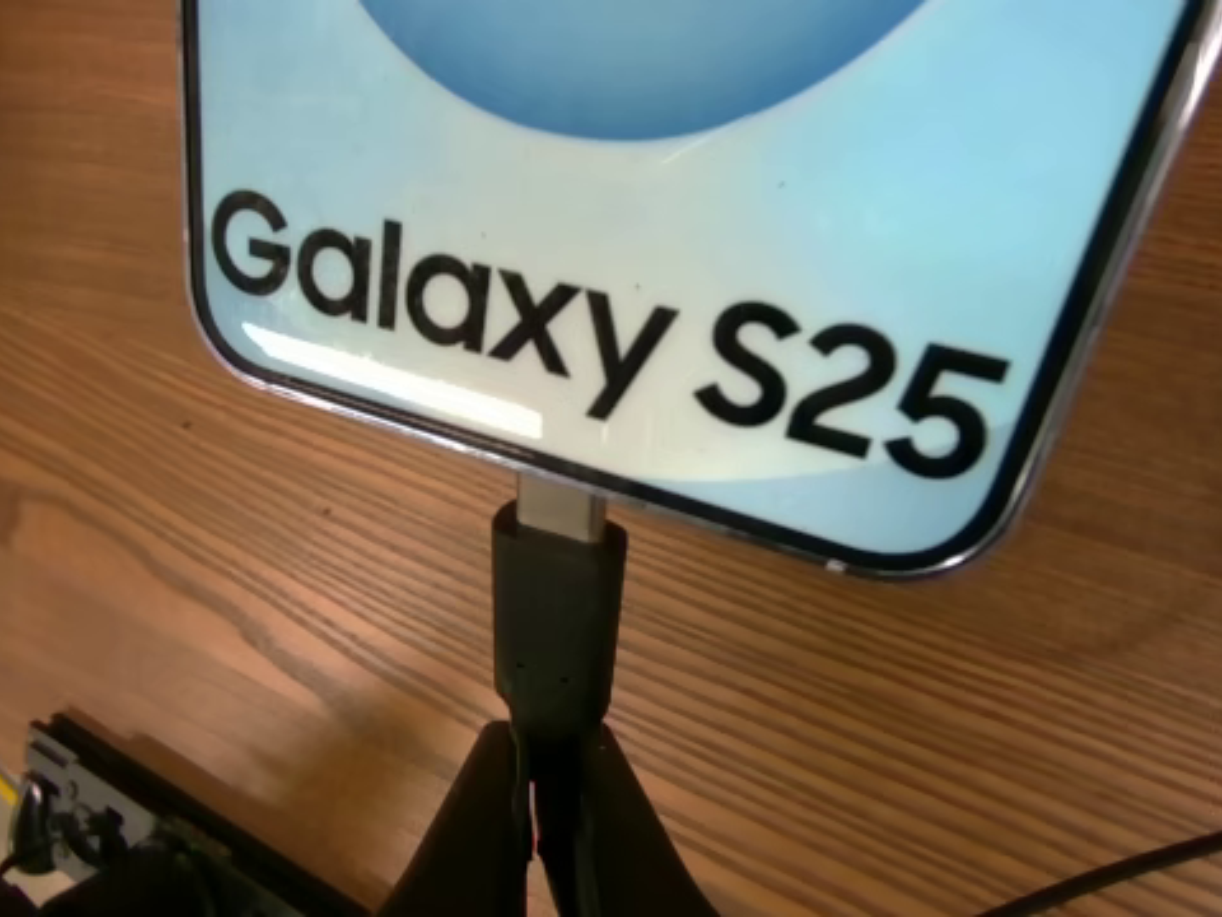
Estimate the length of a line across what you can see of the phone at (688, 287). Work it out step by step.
Physical span ≈ 6.8 cm
Endpoints: (192, 287), (1116, 287)
Span in the image = 1116 - 192 = 924 px
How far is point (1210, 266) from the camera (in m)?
0.25
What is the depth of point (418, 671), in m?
0.38
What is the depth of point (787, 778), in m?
0.31
